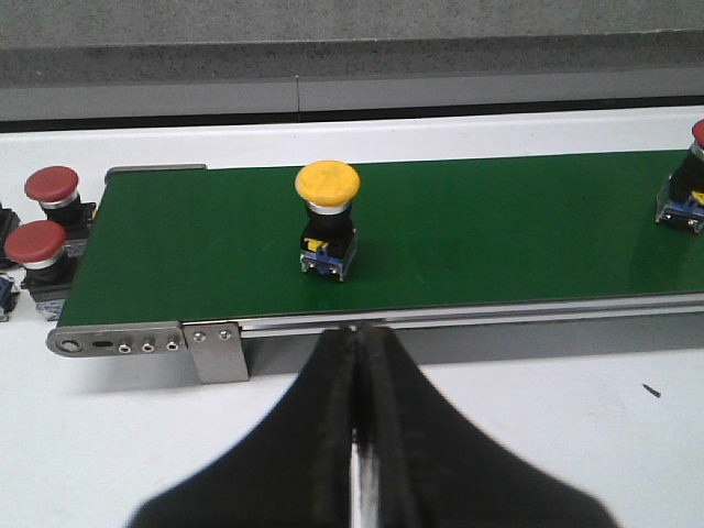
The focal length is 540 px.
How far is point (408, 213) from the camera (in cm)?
40.6
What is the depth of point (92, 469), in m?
0.34
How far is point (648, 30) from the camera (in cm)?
55.3
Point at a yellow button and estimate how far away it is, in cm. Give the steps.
Location: (328, 182)
Edges: (295, 183), (359, 183)
Size in pixels = 359 - 295 = 64 px
Real size ≈ 3.8 cm
Depth = focal length × real size / size in pixels = 540 × 3.8 / 64 = 32.1 cm
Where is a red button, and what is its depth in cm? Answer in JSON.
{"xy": [52, 184], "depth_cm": 41.1}
